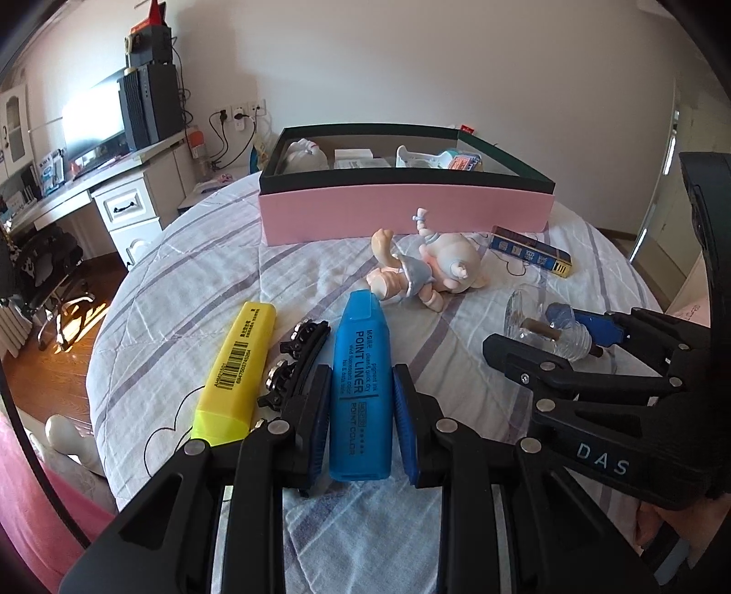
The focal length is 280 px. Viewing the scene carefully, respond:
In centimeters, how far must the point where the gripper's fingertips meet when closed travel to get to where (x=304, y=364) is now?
2.6

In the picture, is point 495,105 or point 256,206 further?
point 495,105

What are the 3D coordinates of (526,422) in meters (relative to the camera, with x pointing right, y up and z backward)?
(0.083, -0.061, -0.112)

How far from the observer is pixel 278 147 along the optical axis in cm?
27.2

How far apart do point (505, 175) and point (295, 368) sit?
0.753ft

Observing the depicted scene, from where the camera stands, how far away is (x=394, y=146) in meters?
0.39

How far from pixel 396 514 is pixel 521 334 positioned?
109mm

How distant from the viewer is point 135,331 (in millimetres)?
147

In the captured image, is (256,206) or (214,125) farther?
(214,125)

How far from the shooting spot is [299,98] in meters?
1.06

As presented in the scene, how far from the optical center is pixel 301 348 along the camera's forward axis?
0.450ft

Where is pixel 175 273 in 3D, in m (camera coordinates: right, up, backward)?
(-0.147, 0.021, -0.190)

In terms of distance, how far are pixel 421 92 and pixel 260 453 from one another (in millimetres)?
1528

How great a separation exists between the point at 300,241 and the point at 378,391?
0.518 feet

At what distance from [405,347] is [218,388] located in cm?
9.7

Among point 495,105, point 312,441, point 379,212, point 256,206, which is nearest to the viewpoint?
point 312,441

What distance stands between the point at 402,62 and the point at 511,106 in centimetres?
67.9

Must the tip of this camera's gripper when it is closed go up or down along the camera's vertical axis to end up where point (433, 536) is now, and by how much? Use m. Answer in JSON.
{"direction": "down", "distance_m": 0.057}

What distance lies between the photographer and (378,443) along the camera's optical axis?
89 mm

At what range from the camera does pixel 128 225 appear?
31.57 inches

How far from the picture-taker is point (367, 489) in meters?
0.09

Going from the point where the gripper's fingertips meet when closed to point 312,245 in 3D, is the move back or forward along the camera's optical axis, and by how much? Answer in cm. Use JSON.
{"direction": "forward", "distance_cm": 8.7}

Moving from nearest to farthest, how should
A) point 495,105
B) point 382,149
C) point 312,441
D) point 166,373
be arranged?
point 312,441
point 166,373
point 382,149
point 495,105

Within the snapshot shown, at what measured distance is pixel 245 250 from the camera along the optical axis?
21.3cm

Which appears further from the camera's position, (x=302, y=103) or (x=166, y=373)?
(x=302, y=103)

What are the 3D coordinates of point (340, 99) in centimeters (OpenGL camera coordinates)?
(-9.0, 96.0, -109.3)

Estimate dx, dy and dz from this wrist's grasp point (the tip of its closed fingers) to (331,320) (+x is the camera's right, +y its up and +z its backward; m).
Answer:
(-0.015, 0.023, -0.031)
